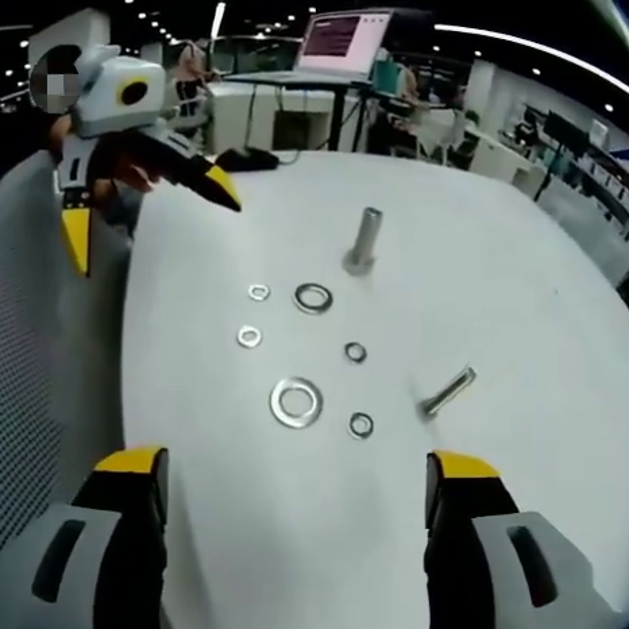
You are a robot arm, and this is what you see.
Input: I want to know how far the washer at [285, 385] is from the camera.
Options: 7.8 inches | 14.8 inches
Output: 7.8 inches
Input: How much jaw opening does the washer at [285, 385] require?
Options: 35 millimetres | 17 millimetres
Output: 35 millimetres
